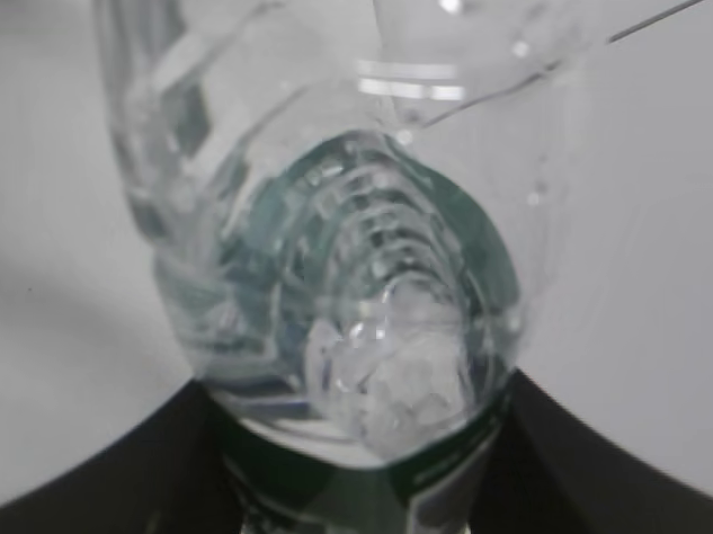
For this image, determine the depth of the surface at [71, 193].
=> 20.5 centimetres
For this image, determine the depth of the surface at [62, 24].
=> 23.0 centimetres
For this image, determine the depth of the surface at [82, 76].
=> 23.0 centimetres
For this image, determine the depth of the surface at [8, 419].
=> 16.1 centimetres
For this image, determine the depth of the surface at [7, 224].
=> 18.1 centimetres
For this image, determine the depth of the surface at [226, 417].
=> 8.5 centimetres
